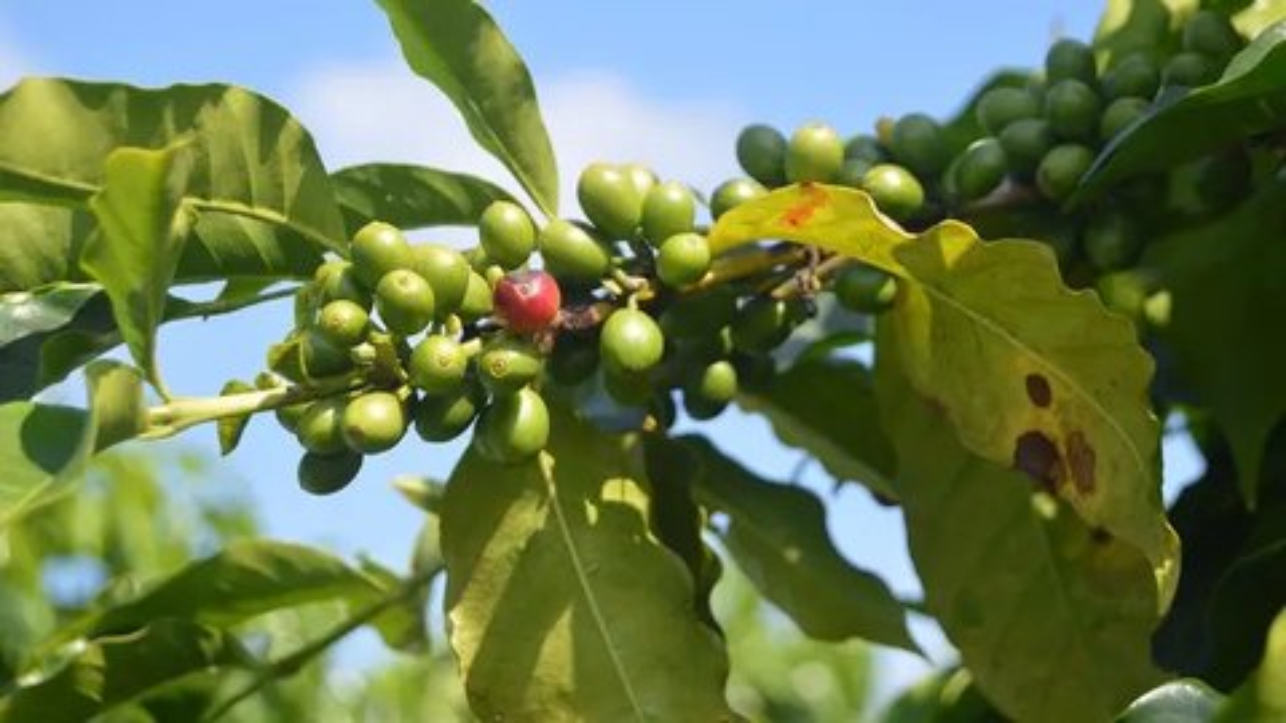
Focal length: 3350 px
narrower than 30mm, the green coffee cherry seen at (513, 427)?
yes
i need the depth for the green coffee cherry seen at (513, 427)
approx. 623mm
